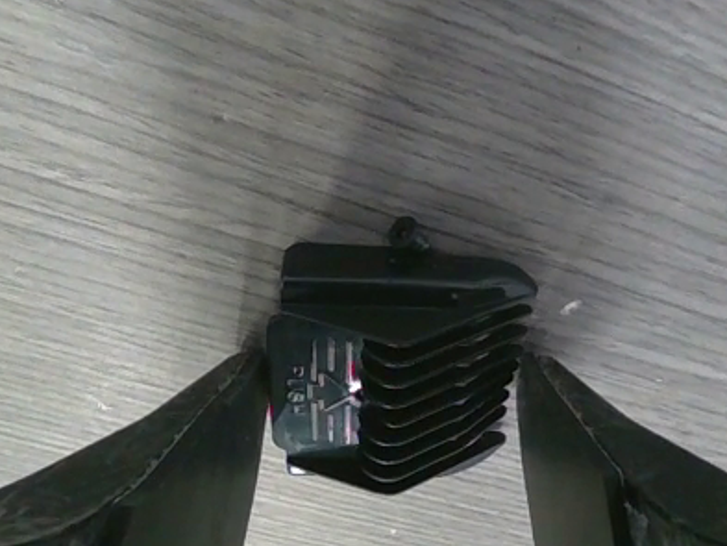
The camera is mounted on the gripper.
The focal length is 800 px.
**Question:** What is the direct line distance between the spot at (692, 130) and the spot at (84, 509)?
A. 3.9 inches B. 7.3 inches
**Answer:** A

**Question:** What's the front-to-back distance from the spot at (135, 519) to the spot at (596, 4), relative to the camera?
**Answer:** 1.3 inches

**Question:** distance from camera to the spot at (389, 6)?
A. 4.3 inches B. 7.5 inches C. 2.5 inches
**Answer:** A

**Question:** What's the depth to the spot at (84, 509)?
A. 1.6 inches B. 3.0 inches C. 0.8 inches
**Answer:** B

